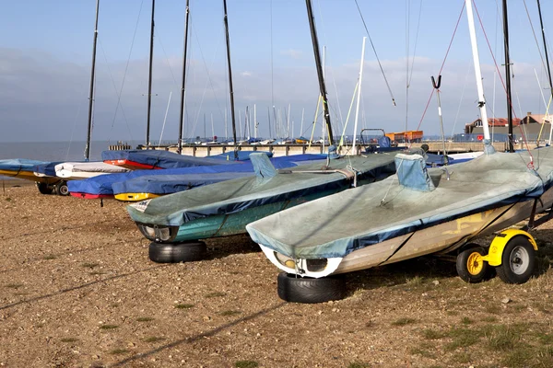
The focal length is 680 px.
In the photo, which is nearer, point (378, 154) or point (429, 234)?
point (429, 234)

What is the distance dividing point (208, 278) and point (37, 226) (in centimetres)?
933

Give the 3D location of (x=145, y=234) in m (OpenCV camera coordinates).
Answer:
(-2.69, 1.03, 13.85)

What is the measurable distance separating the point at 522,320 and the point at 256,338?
335cm

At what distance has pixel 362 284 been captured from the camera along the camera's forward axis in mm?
10867

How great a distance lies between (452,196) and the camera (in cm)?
1075

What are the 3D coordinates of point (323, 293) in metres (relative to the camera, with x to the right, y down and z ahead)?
(0.70, 1.62, 9.95)

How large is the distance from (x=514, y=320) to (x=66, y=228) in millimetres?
13632

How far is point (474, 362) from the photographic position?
7.16 metres

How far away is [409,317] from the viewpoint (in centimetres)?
892

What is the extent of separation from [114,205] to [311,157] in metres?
7.57

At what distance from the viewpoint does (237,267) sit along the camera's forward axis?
13008 mm

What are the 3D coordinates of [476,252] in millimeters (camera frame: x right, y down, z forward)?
(3056, 1052, 10344)

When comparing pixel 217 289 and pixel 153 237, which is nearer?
pixel 217 289

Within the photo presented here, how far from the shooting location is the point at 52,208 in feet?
78.9

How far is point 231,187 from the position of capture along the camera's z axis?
586 inches

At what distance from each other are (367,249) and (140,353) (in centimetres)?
350

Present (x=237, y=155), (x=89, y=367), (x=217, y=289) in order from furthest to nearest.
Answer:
(x=237, y=155)
(x=217, y=289)
(x=89, y=367)

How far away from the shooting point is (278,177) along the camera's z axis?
14.7 meters

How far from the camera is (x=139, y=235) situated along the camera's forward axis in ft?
57.0

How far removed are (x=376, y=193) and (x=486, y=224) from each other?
2.03 m

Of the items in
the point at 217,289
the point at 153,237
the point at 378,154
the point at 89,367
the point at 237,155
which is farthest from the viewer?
the point at 237,155

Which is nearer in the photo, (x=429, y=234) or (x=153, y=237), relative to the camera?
(x=429, y=234)
